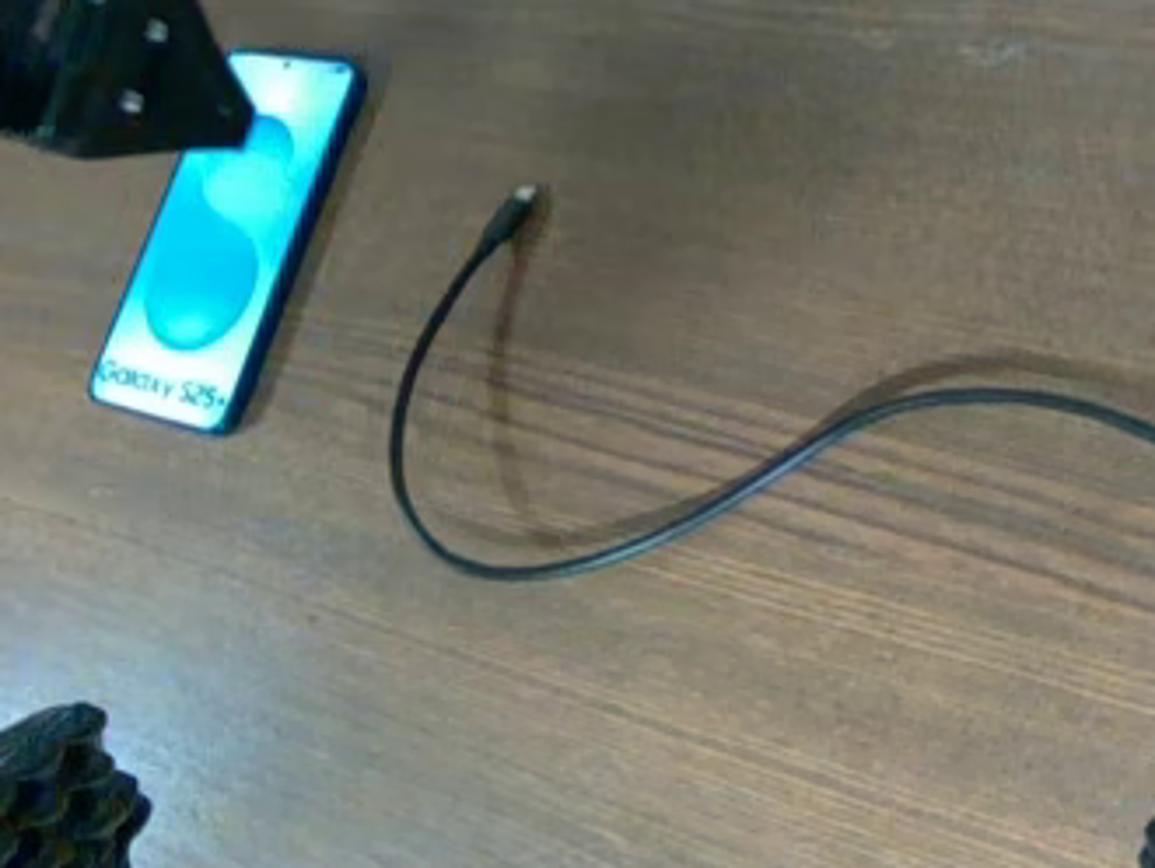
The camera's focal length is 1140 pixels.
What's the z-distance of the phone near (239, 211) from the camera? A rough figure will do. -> 45 centimetres.
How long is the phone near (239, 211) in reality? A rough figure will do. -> 16 centimetres.
